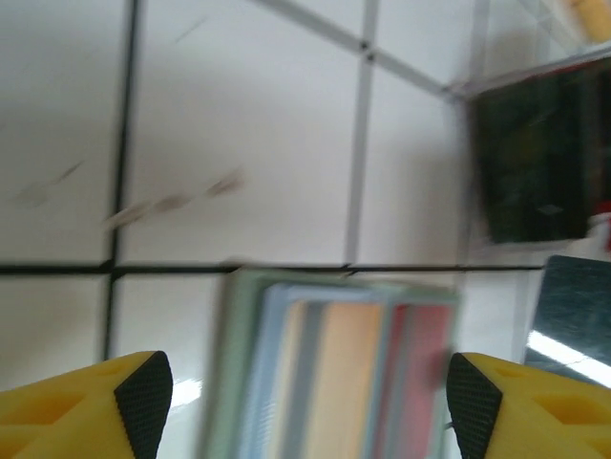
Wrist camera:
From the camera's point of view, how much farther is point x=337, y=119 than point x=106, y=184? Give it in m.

approximately 0.055 meters

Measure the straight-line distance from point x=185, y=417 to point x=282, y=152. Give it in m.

approximately 0.100 meters

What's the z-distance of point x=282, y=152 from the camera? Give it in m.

approximately 0.146 meters

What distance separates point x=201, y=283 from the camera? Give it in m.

approximately 0.128 meters

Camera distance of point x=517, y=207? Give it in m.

approximately 0.221 meters

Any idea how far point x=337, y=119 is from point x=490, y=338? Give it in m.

approximately 0.202 meters

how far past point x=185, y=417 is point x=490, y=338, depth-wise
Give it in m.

approximately 0.141 meters

